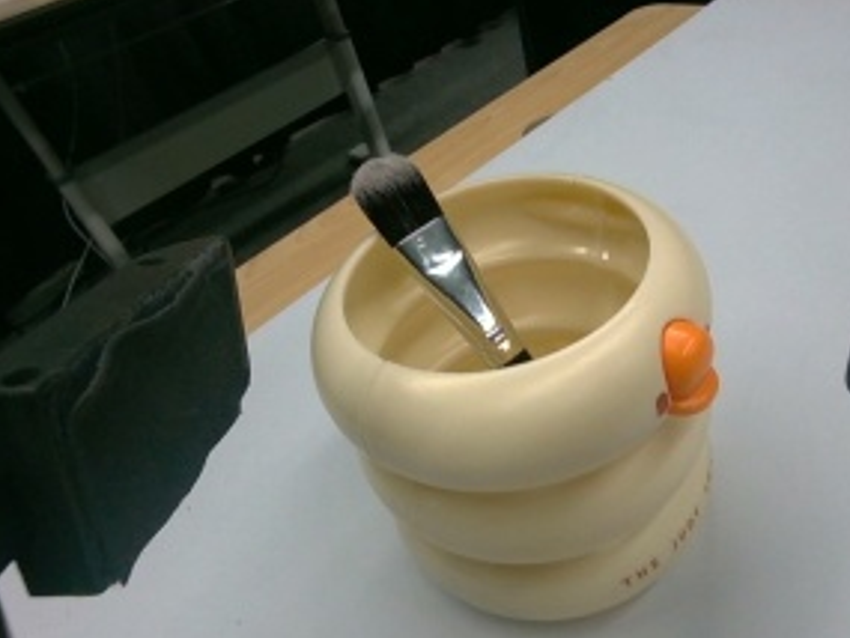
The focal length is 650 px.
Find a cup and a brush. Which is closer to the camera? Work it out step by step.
Cup: pixel (526, 412), depth ~ 13.2 cm
Brush: pixel (430, 257), depth ~ 18.4 cm
Depths: 13.2 < 18.4
Answer: cup
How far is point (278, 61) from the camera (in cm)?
169.6
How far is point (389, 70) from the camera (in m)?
2.36
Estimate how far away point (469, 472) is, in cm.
14.0
